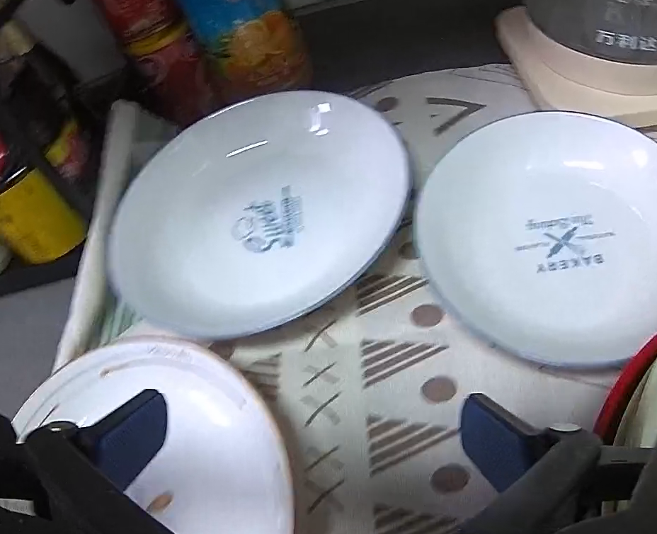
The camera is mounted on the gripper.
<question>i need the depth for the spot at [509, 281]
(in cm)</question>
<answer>~27.9cm</answer>
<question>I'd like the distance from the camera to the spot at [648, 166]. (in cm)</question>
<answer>~27.0cm</answer>
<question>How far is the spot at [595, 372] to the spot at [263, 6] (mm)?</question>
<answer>~323mm</answer>
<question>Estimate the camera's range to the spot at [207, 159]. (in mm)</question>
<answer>~372mm</answer>
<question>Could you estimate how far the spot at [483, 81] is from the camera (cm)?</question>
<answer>~37.3cm</answer>
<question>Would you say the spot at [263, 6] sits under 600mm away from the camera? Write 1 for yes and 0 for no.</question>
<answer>1</answer>
